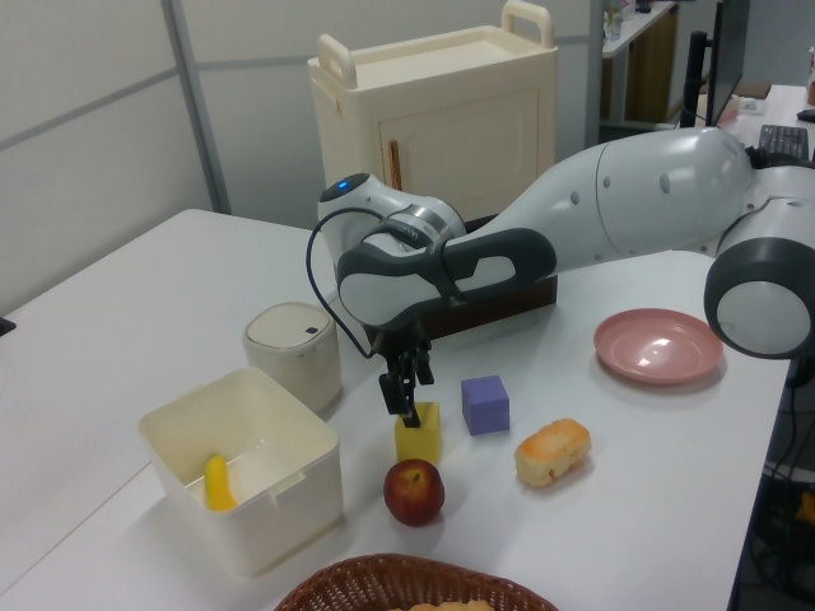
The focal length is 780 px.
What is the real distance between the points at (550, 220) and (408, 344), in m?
0.341
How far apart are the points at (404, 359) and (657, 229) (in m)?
0.435
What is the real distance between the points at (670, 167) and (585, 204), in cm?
8.1
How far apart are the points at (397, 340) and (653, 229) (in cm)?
40.6
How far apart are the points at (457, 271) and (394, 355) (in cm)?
27.5
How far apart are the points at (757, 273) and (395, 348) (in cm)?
49.8
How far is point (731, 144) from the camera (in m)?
0.654
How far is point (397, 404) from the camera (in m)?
1.023
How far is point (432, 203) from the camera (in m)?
0.883
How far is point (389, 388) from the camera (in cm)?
99.4
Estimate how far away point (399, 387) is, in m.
0.990
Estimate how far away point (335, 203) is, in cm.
89.0
